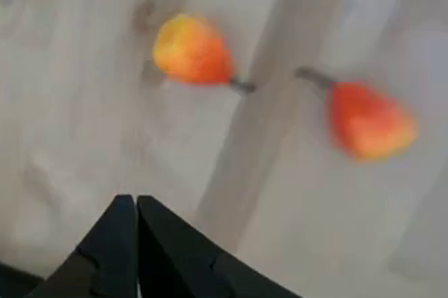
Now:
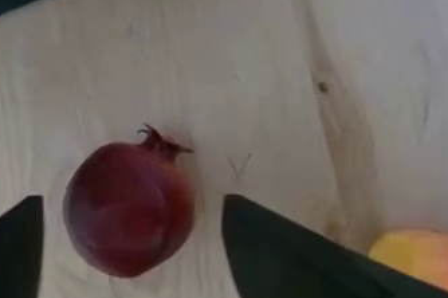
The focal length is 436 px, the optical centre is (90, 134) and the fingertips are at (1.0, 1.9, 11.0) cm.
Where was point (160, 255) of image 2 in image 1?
out of view
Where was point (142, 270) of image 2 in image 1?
out of view
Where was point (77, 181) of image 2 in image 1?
out of view
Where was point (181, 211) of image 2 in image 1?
out of view
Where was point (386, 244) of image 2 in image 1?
[170, 23]
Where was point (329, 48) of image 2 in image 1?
out of view
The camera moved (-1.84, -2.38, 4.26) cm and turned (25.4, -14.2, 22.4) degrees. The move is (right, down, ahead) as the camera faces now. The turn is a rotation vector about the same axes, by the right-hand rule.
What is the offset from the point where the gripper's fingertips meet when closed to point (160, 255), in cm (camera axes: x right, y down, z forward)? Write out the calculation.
Same point in image 1: out of view, so can't triangulate
Estimated depth ~ 15.2 cm
Right of the camera = (x - centre x) * depth / focal length = (160 - 90) * 15.2 / 436 = 2.4 cm
Down from the camera = (y - centre y) * depth / focal length = (255 - 134) * 15.2 / 436 = 4.2 cm
From the fingertips = (right, down, depth) - fingertips = (2.4, 4.2, 15.2) - (1.0, 1.9, 11.0) = (1.4, 2.3, 4.2) cm
Is that point where the fingertips would close? no
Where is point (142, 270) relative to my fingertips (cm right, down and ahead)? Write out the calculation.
Same point in image 1: out of view, so can't triangulate
Estimated depth ~ 15.5 cm
Right of the camera = (x - centre x) * depth / focal length = (142 - 90) * 15.5 / 436 = 1.8 cm
Down from the camera = (y - centre y) * depth / focal length = (270 - 134) * 15.5 / 436 = 4.8 cm
From the fingertips = (right, down, depth) - fingertips = (1.8, 4.8, 15.5) - (1.0, 1.9, 11.0) = (0.8, 2.9, 4.5) cm
Is that point where the fingertips would close? no
